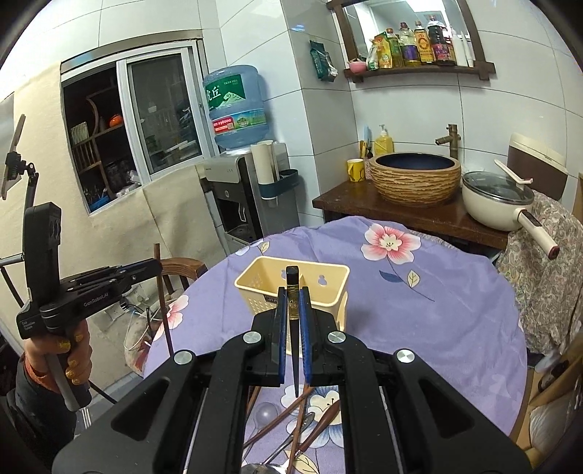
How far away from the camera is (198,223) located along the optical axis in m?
1.13

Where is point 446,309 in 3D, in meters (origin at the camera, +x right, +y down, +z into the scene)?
(0.288, 0.138, 0.326)

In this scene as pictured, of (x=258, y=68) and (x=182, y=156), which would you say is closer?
(x=258, y=68)

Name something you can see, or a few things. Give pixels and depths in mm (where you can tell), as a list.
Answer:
- gold band (293, 302)
- utensil caddy (262, 279): 340 mm
- purple floral tablecloth (437, 310): 333 mm

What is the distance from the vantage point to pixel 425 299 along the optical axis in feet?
1.20

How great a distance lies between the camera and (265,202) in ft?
3.27

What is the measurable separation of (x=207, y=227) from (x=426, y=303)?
1.10 m

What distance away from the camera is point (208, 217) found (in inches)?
45.92

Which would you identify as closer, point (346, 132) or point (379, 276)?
point (379, 276)

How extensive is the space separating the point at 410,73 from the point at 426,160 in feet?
1.47

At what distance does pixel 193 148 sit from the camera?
3.515ft

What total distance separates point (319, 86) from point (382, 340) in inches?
39.29

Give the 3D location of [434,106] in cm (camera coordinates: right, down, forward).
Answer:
(66.9, -59.8, 75.8)

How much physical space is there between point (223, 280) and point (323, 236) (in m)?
0.30

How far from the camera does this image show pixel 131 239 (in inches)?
34.59

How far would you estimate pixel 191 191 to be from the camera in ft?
3.50

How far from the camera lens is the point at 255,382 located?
64mm

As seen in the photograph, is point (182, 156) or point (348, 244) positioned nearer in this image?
point (348, 244)
